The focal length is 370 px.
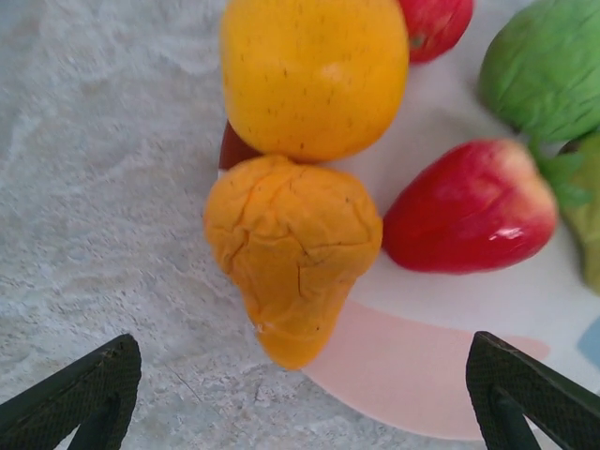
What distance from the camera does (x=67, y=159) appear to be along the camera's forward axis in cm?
17.8

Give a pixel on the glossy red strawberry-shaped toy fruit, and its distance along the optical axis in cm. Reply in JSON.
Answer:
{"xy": [469, 206], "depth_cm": 15.2}

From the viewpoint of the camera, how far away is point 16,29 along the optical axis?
186mm

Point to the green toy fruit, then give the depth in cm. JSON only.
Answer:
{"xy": [548, 65], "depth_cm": 16.3}

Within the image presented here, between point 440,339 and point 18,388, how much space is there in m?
0.19

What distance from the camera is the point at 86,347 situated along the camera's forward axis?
0.535 feet

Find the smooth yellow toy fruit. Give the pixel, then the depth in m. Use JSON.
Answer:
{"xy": [314, 75], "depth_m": 0.123}

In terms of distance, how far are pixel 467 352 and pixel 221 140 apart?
0.17 meters

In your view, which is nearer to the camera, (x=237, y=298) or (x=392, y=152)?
(x=237, y=298)

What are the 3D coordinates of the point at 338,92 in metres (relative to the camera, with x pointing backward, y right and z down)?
(-0.126, 0.014, -0.046)

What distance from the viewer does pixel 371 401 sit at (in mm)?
171

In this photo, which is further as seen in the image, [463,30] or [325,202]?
[463,30]

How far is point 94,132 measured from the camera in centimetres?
18.2

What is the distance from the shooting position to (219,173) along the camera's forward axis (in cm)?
17.8

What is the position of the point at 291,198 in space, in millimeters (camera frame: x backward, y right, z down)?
(-119, -3, -9)

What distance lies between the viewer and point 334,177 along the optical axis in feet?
0.42

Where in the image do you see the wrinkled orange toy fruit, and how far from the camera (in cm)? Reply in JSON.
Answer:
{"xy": [295, 253], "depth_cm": 12.0}

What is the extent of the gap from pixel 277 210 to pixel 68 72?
14.9 centimetres

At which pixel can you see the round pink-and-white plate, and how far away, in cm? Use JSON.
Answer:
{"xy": [423, 384], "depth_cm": 17.7}

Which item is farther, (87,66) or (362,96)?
(87,66)

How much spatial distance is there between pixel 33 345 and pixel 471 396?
17.5 cm

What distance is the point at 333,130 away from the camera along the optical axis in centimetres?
13.5
